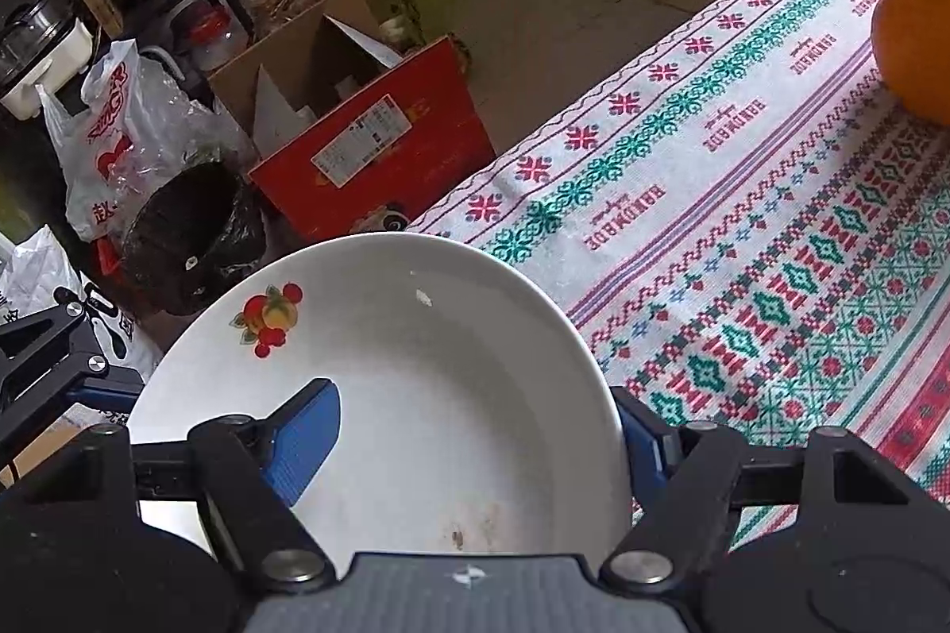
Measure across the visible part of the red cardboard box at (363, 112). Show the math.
True size ≈ 30.1 cm
Endpoints: (255, 184), (455, 52)
Apparent size = √((455 − 255)² + (184 − 52)²) = 240 px
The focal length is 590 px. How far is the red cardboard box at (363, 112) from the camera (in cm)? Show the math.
Depth = focal length × true size ÷ apparent size = 590 × 30.1 ÷ 240 = 74.0 cm
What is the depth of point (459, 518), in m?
0.139
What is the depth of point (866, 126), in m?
0.216
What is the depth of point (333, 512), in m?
0.155
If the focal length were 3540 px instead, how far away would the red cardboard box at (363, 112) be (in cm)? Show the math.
Depth = focal length × true size ÷ apparent size = 3540 × 30.1 ÷ 240 = 444.0 cm
